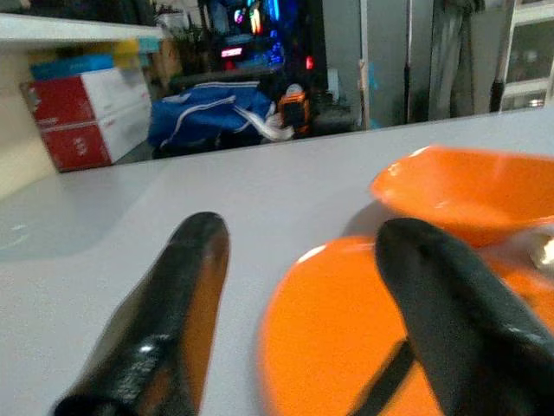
(1) If you stretched a string from the red box at (82, 120) straight to the blue bag at (213, 117), how long would it be? [mm] Roughly is fine.
Solution: 300
(2) Is the blue bag at (213, 117) in excess of 2000 millimeters from the lens? Answer yes or no.
Solution: no
(3) How far into the scene is the red box at (82, 120), counting from the camera? [mm] Roughly is fine.
Solution: 809
(4) Tell me which of the point at (183, 96) and the point at (9, 197) is more distant from the lens.
Solution: point at (183, 96)
(5) How far away does the point at (48, 133) sit from the point where this was shot? [mm] Roughly is fine.
Solution: 821
(6) The point at (203, 254) and the point at (336, 232): which is further from the camera?
Solution: point at (336, 232)
